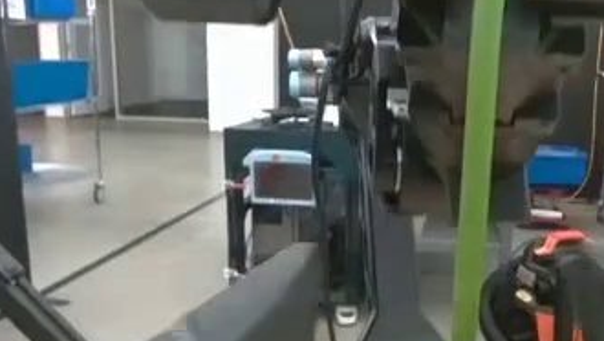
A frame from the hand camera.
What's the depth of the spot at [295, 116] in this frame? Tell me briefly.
Depth: 8.9ft.
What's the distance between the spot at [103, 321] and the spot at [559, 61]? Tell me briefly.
They're about 9.3ft apart.
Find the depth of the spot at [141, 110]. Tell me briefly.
The camera is 17.6ft from the spot at [141, 110].
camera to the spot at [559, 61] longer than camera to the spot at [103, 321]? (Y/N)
N
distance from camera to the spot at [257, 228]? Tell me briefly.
I'd estimate 9.0ft.
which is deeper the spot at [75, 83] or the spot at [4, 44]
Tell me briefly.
My answer is the spot at [75, 83].
